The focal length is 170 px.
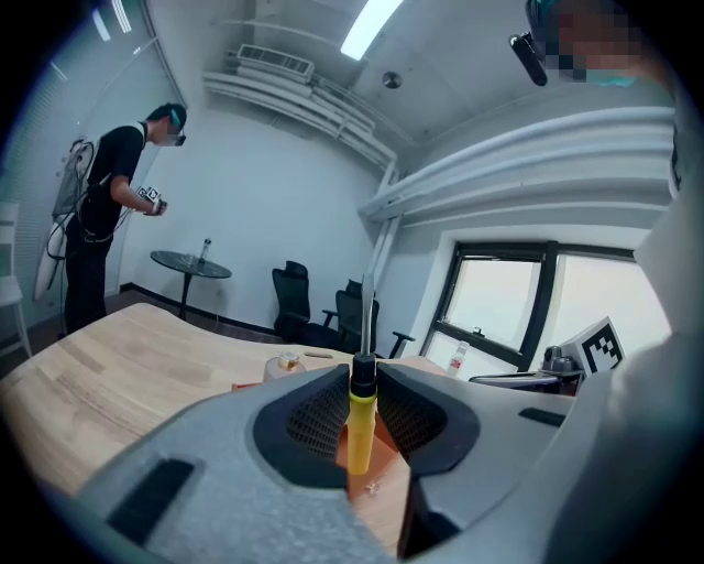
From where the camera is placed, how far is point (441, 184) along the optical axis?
1194 millimetres

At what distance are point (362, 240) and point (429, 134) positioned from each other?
178.2 cm

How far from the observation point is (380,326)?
1886 mm

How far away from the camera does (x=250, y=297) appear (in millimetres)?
1809

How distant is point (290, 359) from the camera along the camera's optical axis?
8.82 inches

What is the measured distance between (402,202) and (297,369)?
1791 mm

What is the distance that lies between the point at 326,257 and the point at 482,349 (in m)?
1.959

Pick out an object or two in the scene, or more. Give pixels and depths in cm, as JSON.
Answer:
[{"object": "screwdriver", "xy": [360, 424], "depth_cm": 8.9}]

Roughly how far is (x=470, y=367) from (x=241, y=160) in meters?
3.215

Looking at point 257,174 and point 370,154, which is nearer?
point 257,174

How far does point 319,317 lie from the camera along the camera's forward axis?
86.85 inches

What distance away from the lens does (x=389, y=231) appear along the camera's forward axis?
1947 millimetres

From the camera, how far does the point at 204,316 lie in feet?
5.175

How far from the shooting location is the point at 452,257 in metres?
1.579

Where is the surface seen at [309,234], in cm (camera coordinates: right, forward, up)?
(-58.6, 200.1, 61.0)

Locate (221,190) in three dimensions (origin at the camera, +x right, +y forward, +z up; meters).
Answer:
(-1.542, 1.453, 1.062)

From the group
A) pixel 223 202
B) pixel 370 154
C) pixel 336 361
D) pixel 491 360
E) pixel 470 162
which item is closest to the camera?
pixel 336 361

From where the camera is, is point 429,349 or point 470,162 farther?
point 429,349
